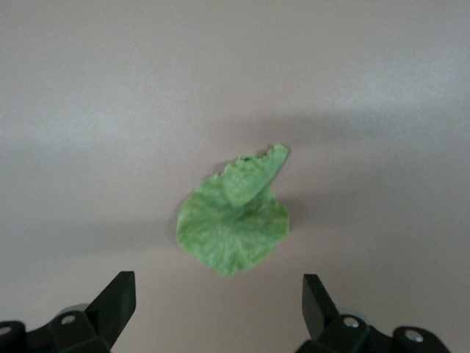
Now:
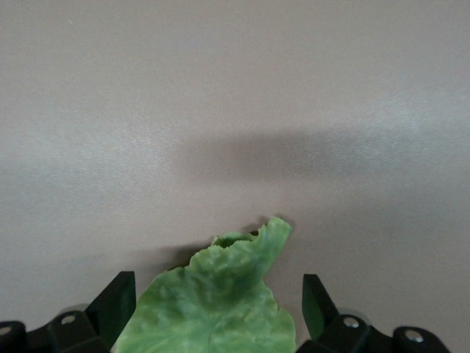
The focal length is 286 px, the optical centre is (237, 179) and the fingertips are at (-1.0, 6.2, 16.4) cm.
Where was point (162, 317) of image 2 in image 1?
[205, 206]
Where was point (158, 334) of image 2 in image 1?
[202, 218]
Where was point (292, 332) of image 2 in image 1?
[287, 218]
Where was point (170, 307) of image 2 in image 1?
[210, 201]
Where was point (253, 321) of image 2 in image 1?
[262, 212]
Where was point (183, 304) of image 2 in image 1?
[217, 200]
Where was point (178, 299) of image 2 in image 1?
[214, 197]
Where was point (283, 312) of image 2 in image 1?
[282, 206]
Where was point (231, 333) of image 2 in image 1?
[248, 219]
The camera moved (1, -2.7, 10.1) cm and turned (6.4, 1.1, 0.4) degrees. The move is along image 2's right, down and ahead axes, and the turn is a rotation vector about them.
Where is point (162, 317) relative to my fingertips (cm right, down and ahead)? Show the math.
Match in image 1: (205, 206)
Lens distortion: small
With the camera's turn undone = (205, 206) rotated by (-6.4, -1.1, -0.4) degrees = (199, 239)
Disparity in y = 239 − 317 = -78 px
Pixels from centre = 239 − 179 = 60 px
Depth = (focal length × move down − pixels from centre × move ahead) ÷ disparity = (286 × (-2.7) − 60 × 10.1) ÷ (-78) = (-772.2 − 606) ÷ (-78) = -1378.2 ÷ (-78) = 17.7 cm
Right of the camera = (x − centre x) × depth ÷ focal length = (162 − 237) × 17.7 ÷ 286 = -4.6 cm
Down from the camera = (y − centre y) × depth ÷ focal length = (317 − 179) × 17.7 ÷ 286 = 8.5 cm
From the fingertips = (right, down, depth) − fingertips = (-4.6, 8.5, 17.7) − (-1.0, 6.2, 16.4) = (-3.6, 2.3, 1.3) cm
If I closed now, would that point be between the fingertips? no
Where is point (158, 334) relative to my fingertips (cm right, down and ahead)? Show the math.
Match in image 1: (202, 218)
Lens distortion: small
With the camera's turn undone = (202, 218) rotated by (-6.4, -1.1, -0.4) degrees = (196, 252)
Disparity in y = 252 − 334 = -82 px
Pixels from centre = 252 − 179 = 73 px
Depth = (focal length × move down − pixels from centre × move ahead) ÷ disparity = (286 × (-2.7) − 73 × 10.1) ÷ (-82) = (-772.2 − 737.3) ÷ (-82) = -1509.5 ÷ (-82) = 18.4 cm
Right of the camera ≈ -5.2 cm
Down from the camera ≈ 10.1 cm
From the fingertips = (right, down, depth) − fingertips = (-5.2, 10.1, 18.4) − (-1.0, 6.2, 16.4) = (-4.2, 3.9, 2.0) cm
If I closed now, would that point be between the fingertips? no
